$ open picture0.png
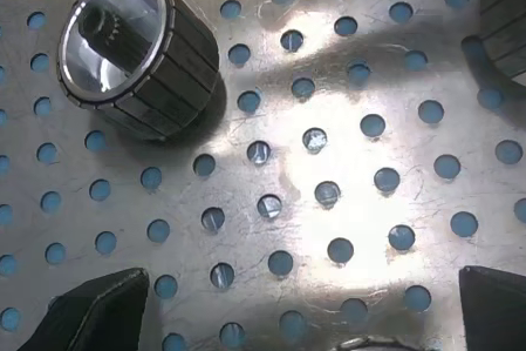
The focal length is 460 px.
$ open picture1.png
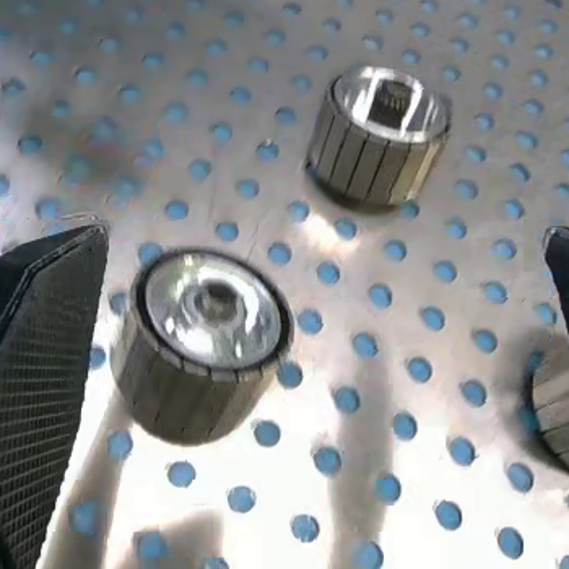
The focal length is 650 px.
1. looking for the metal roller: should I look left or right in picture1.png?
right
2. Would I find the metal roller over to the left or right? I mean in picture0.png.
left
